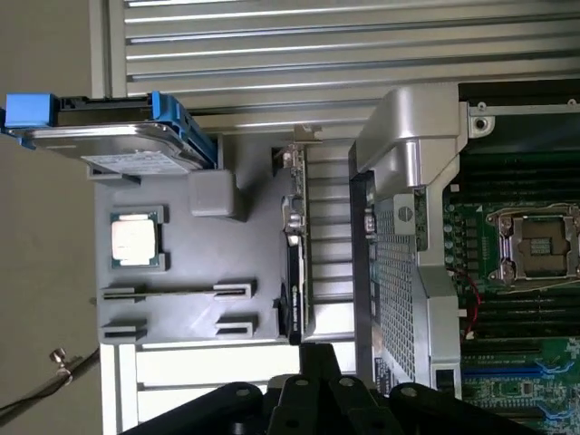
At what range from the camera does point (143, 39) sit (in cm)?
37.5

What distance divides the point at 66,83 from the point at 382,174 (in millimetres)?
1384

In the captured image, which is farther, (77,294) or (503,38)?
(77,294)

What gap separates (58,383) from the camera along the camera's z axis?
50.3 cm

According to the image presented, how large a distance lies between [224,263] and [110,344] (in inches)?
5.23

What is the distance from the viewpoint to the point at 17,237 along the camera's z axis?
127.0cm

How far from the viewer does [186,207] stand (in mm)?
360

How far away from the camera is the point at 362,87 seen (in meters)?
0.369

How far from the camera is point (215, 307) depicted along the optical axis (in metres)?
0.353

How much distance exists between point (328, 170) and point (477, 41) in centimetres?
21.0

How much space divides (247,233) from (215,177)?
0.145 metres

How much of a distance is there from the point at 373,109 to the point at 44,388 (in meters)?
0.556

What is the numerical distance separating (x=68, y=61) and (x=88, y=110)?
4.401ft

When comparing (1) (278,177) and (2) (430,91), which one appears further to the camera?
(1) (278,177)

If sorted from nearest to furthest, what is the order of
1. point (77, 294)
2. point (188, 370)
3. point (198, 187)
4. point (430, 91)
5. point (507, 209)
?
point (430, 91), point (198, 187), point (507, 209), point (188, 370), point (77, 294)

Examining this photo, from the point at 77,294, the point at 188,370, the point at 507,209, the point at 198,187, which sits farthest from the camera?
the point at 77,294

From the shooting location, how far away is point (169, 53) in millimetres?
373

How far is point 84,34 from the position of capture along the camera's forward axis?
1.267m

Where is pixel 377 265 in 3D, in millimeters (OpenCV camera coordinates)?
(77, 38, 312)

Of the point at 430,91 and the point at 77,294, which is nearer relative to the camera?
the point at 430,91

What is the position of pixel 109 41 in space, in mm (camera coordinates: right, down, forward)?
(-191, -192, 374)

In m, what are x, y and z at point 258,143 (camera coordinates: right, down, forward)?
(-0.031, -0.079, 0.362)

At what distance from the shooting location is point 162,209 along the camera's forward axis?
0.349m
